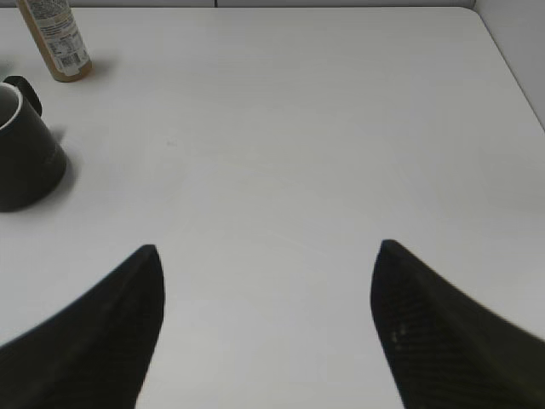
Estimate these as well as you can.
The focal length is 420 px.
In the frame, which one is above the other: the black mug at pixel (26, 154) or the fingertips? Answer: the black mug at pixel (26, 154)
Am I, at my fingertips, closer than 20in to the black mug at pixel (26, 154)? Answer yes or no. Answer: yes
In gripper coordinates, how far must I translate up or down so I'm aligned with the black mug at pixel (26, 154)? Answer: 2.0in down
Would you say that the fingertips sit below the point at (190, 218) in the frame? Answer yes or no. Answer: yes
